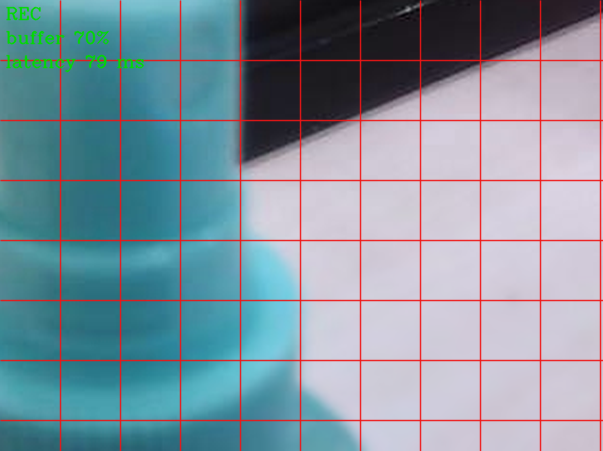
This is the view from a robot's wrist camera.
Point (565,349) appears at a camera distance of 18.2 cm.
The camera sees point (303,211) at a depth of 21.9 cm.
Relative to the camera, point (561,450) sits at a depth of 16.1 cm.
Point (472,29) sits 28.7 cm from the camera.
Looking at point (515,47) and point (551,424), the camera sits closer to point (551,424).
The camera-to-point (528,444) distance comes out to 16.2 cm.
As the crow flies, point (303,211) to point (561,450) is 8.7 cm.
